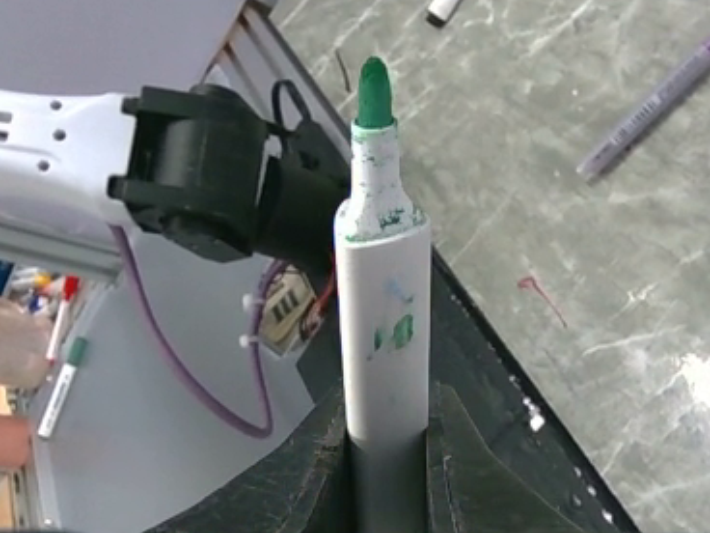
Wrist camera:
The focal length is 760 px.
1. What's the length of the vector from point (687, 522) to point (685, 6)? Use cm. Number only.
23.8
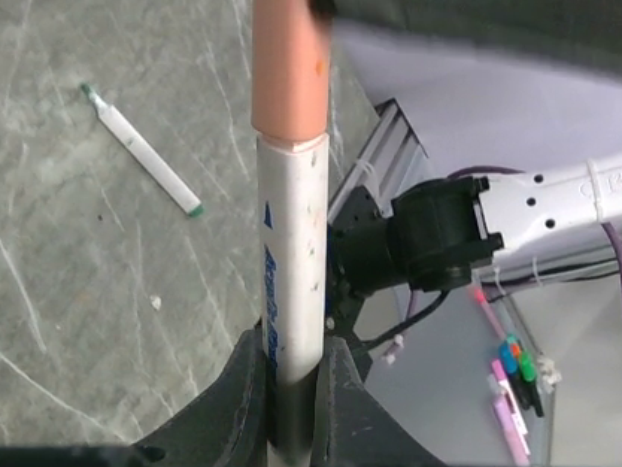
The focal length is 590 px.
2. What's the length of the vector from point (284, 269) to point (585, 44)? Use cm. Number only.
6.4
